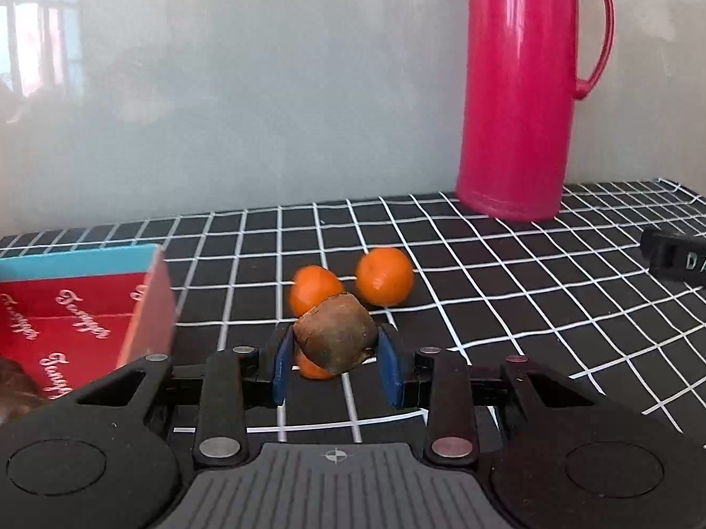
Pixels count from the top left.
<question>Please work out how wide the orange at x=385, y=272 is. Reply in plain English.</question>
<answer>In reality, the orange at x=385, y=272 is 4.1 cm wide.</answer>
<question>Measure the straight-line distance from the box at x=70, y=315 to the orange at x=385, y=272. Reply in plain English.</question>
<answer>The actual distance between the box at x=70, y=315 and the orange at x=385, y=272 is close to 25.1 cm.</answer>
